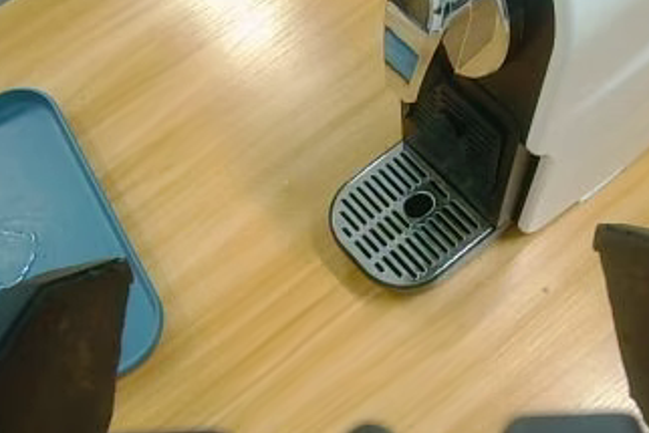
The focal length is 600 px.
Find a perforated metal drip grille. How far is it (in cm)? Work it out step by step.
Pixel: (400, 222)
Endpoints: (357, 177), (446, 267)
Span in pixels = √((446 − 357)² + (267 − 177)²) = 127 px
Actual span ≈ 8.0 cm
Distance from the camera = focal length × actual span / span in pixels = 600 × 8.0 / 127 = 37.8 cm
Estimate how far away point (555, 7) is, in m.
0.20
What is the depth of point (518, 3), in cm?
20.9
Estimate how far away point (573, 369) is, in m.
0.34
